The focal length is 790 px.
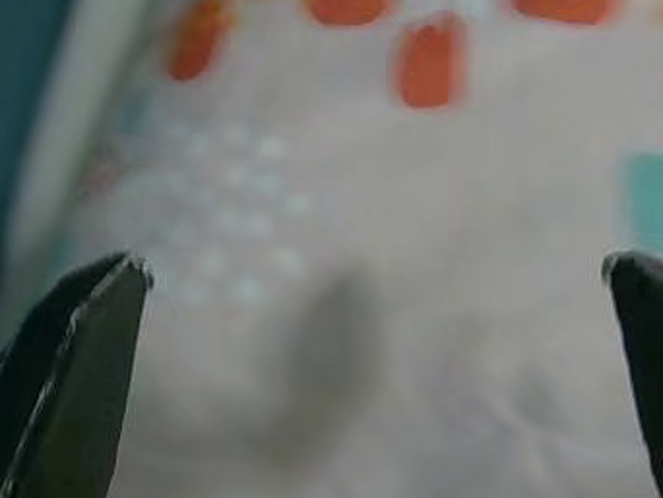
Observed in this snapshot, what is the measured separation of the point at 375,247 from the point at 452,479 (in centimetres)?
5.7

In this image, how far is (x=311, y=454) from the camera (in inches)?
7.76

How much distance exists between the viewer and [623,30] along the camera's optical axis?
0.20 m

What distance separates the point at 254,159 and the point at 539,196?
0.07 meters

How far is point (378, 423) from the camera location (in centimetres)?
19.2

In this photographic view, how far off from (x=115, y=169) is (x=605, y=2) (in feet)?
0.45

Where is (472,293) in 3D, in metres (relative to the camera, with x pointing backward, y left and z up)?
(-0.188, -0.033, -0.010)

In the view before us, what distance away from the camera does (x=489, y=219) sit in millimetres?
190

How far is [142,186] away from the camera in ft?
0.67

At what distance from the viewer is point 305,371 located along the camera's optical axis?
0.19 meters

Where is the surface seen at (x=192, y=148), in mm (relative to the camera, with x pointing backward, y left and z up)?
(-203, 36, 26)

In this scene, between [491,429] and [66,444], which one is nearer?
[66,444]

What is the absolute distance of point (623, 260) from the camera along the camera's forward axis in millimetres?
110

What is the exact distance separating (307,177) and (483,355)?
6.0cm

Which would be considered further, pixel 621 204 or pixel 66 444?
pixel 621 204

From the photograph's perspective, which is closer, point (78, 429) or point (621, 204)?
point (78, 429)

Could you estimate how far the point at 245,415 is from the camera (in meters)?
0.20

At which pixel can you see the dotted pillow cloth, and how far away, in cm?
(539, 88), 19.4 cm
